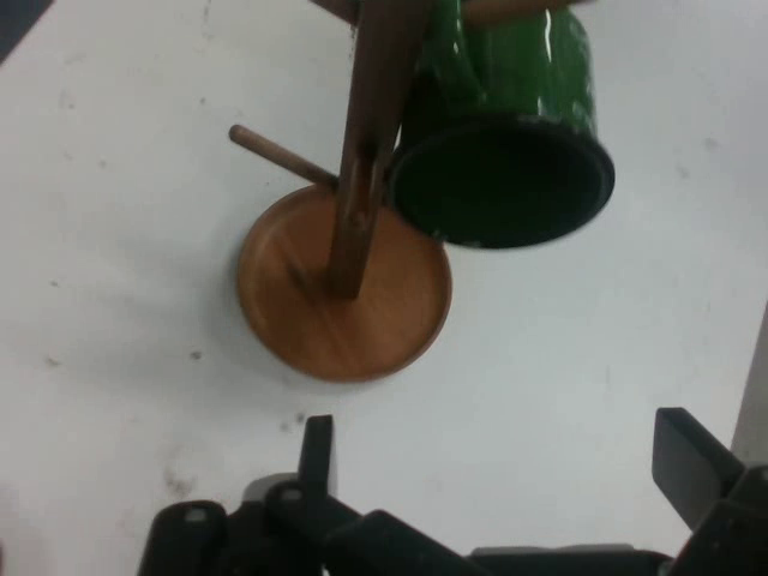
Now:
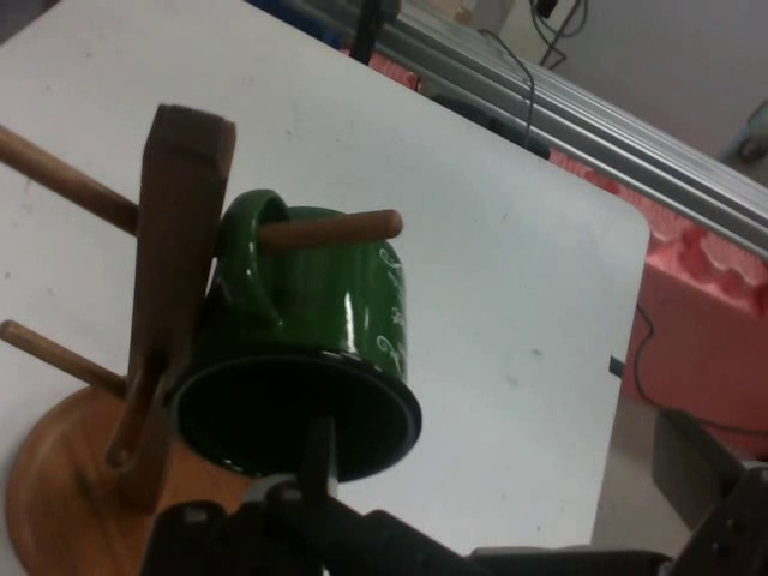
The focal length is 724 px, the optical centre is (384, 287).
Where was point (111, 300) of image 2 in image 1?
[293, 117]
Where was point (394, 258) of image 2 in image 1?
[582, 33]
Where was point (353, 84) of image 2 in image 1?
out of view
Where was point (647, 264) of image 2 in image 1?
out of view
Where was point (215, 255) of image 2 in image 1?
[424, 39]
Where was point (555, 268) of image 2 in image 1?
[732, 47]
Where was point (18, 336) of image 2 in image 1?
[246, 138]
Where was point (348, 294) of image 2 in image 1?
[544, 64]
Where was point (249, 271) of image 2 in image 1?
[456, 47]
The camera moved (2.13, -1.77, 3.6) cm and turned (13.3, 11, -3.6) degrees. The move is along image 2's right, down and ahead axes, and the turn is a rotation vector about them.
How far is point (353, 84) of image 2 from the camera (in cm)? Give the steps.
In image 1: out of view, so can't triangulate
Depth by eye ≈ 73.4 cm
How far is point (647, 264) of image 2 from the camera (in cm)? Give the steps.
In image 1: out of view, so can't triangulate
Depth by eye ≈ 112.4 cm
